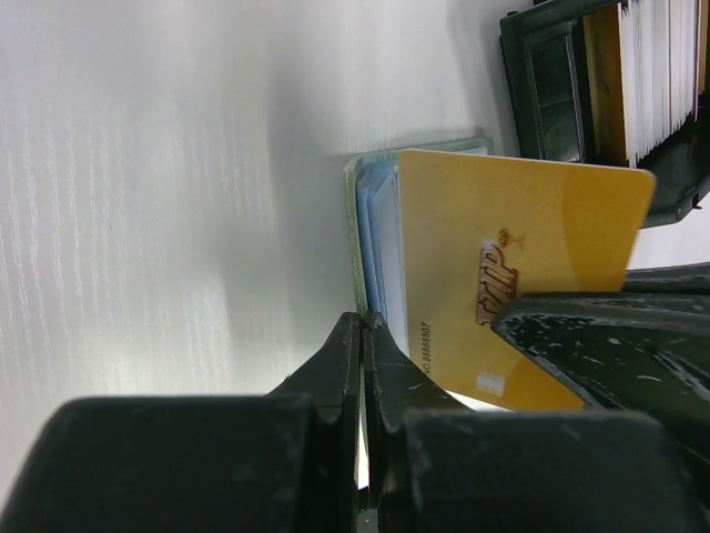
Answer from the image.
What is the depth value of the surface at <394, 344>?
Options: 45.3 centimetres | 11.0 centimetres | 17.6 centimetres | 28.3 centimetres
11.0 centimetres

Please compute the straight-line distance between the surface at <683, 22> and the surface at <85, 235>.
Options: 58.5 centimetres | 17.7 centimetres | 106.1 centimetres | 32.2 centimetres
32.2 centimetres

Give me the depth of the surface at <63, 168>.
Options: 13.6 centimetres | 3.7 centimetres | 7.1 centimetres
13.6 centimetres

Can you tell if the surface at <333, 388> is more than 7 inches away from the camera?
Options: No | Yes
No

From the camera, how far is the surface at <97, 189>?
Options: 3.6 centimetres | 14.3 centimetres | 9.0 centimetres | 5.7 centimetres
14.3 centimetres

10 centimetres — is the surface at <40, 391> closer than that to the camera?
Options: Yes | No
No

